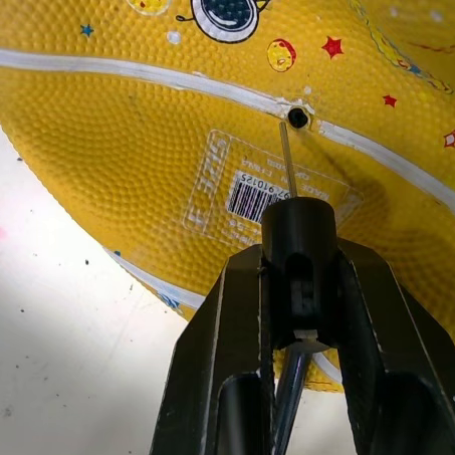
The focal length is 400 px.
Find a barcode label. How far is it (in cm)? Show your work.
Location: (253, 193)
Endpoints: (248, 219), (264, 180)
Apparent size = √((264 - 248)² + (219 - 180)²) = 42 px
Physical size ≈ 1.3 cm
Depth = focal length · physical size / apparent size = 400 · 1.3 / 42 = 12.4 cm
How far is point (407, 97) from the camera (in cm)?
9.8
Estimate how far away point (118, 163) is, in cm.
11.6
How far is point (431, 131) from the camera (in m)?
0.096
